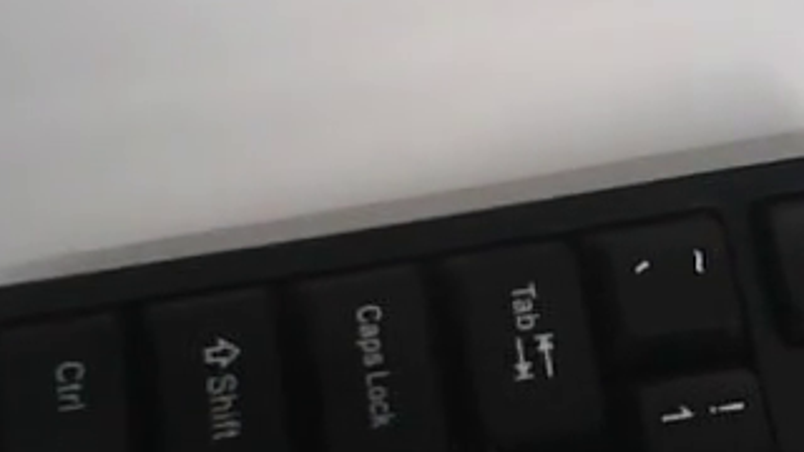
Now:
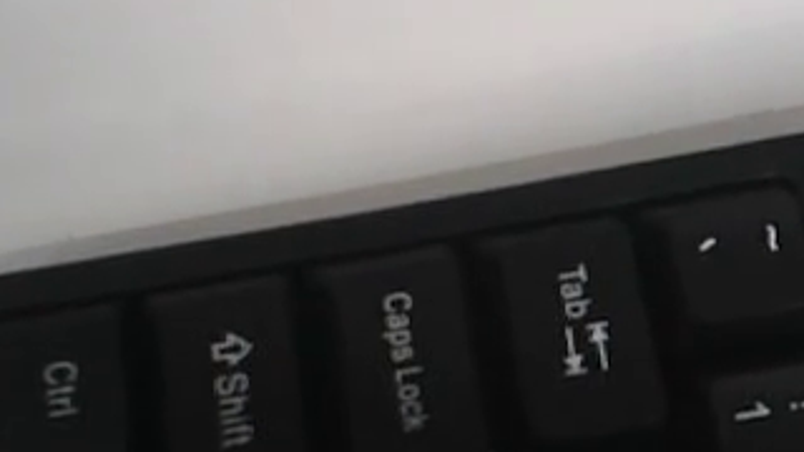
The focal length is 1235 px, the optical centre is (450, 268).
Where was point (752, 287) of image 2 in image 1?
[680, 305]
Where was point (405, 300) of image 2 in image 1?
[376, 311]
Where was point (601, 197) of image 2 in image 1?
[551, 223]
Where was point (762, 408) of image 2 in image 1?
[685, 411]
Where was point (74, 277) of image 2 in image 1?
[81, 288]
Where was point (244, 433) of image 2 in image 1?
[233, 427]
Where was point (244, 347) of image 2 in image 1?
[233, 352]
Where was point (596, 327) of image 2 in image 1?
[543, 338]
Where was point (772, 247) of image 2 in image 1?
[698, 270]
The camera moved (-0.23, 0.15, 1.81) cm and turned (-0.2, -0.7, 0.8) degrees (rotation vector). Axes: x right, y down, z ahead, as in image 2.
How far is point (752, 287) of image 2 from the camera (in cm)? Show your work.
Match in image 1: (680, 305)
Lens distortion: small
Without the rotation = (680, 305) rotated by (0.2, 0.7, -0.8) degrees = (696, 297)
Disparity in x = 696 − 752 = -56 px
Pixels from centre = 696 − 450 = 246 px
Depth = (focal length × move right − pixels from centre × move ahead) ÷ disparity = (1235 × (-0.23) − 246 × 1.81) ÷ (-56) = (-284.05 − 445.26) ÷ (-56) = -729.31 ÷ (-56) = 13.0 cm
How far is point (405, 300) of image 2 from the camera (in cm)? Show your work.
Match in image 1: (376, 311)
Lens distortion: small
Without the rotation = (376, 311) rotated by (0.2, 0.7, -0.8) degrees = (392, 308)
Disparity in x = 392 − 405 = -13 px
Pixels from centre = 392 − 450 = -58 px
Depth = (focal length × move right − pixels from centre × move ahead) ÷ disparity = (1235 × (-0.23) − (-58) × 1.81) ÷ (-13) = (-284.05 − (-104.98)) ÷ (-13) = -179.07 ÷ (-13) = 13.8 cm
